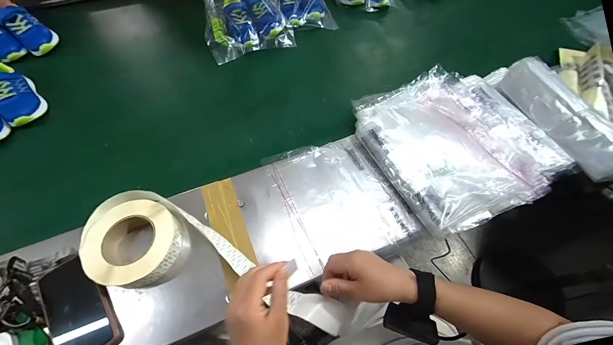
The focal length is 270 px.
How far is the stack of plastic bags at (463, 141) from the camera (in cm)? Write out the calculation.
Opposite edges: (353, 101), (573, 165)
Actual size: about 49.0 cm
Size in pixels = sqrt((573 - 353)^2 + (165 - 101)^2) = 229 px
Distance from the camera = focal length * actual size / size in pixels = 270 * 49.0 / 229 = 57.8 cm
